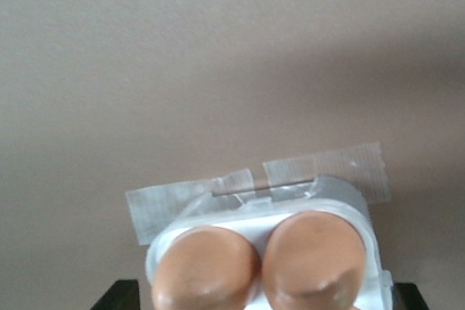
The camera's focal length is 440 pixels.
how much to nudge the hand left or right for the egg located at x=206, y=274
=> 2.6 centimeters left to line up with the egg located at x=206, y=274.
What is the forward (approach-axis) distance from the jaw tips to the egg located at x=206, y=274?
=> 1.2 centimeters more.
